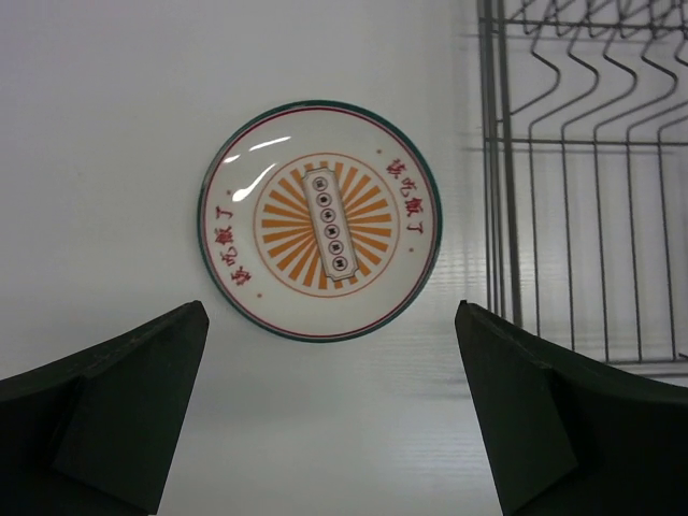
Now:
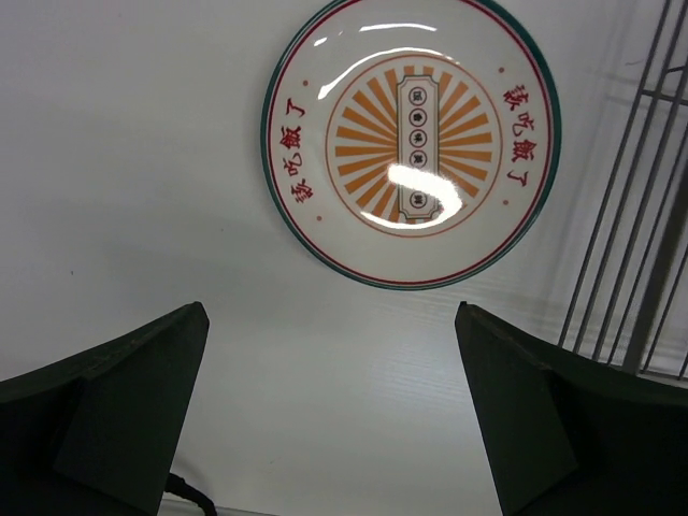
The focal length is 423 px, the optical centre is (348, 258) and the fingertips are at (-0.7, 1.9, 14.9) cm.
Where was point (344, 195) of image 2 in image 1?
[277, 273]
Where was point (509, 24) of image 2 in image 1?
[372, 118]
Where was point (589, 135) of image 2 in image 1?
[462, 183]
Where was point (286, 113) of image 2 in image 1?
[217, 218]
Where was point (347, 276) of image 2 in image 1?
[297, 340]
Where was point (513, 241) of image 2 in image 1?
[425, 277]
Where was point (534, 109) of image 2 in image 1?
[412, 173]
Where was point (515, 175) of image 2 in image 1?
[413, 227]
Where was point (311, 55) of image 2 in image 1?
[229, 169]
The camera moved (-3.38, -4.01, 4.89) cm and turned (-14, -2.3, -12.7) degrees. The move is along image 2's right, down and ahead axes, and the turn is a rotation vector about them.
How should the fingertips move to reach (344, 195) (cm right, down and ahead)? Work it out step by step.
In image 1: (277, 273)
Lens distortion: small
Without the rotation = (277, 273) rotated by (14, 2.3, 12.7) degrees = (303, 155)
Disparity in x = 303 - 344 = -41 px
Pixels from centre = 303 - 348 = -45 px
Depth = (focal length × move right - pixels from centre × move ahead) / disparity = (423 × (-3.38) - (-45) × 4.89) / (-41) = (-1429.74 - (-220.05)) / (-41) = -1209.69 / (-41) = 29.5 cm
Right of the camera = (x - centre x) × depth / focal length = (344 - 348) × 29.5 / 423 = -0.3 cm
Down from the camera = (y - centre y) × depth / focal length = (195 - 258) × 29.5 / 423 = -4.4 cm
From the fingertips = (right, down, depth) - fingertips = (-0.3, -4.4, 29.5) - (-0.7, 1.9, 14.9) = (0.4, -6.3, 14.6) cm
Would closing now pinch that exact spot? no
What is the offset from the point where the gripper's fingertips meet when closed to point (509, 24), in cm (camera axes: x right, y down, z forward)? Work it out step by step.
In image 1: (372, 118)
Lens distortion: small
Without the rotation = (372, 118) rotated by (14, 2.3, 12.7) degrees = (439, 3)
Disparity in x = 439 - 509 = -70 px
Pixels from centre = 439 - 348 = 91 px
Depth = (focal length × move right - pixels from centre × move ahead) / disparity = (423 × (-3.38) - 91 × 4.89) / (-70) = (-1429.74 - 444.99) / (-70) = -1874.73 / (-70) = 26.8 cm
Right of the camera ≈ 10.4 cm
Down from the camera ≈ -15.0 cm
From the fingertips = (right, down, depth) - fingertips = (10.4, -15.0, 26.8) - (-0.7, 1.9, 14.9) = (11.1, -16.9, 11.9) cm
Would closing now pinch that exact spot? no
